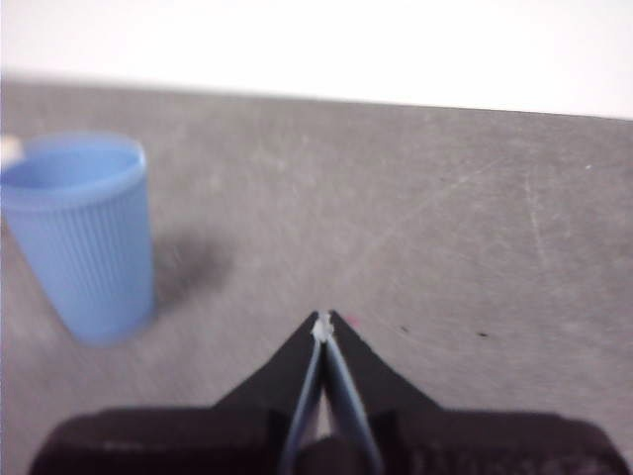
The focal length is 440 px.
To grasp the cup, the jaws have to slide left.
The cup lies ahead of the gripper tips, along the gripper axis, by 10.5 cm.
